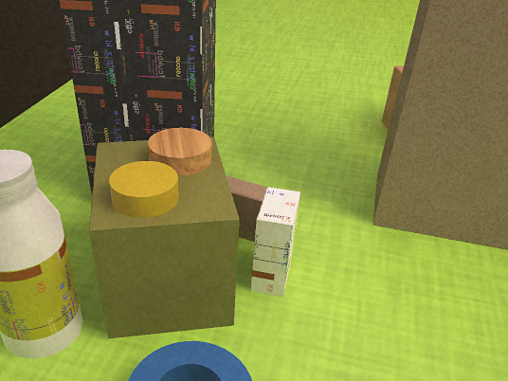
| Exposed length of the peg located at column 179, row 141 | 0.01 m |
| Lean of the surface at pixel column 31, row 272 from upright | 0° |
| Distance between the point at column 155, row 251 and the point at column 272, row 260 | 0.08 m |
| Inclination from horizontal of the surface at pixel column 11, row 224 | 67° |
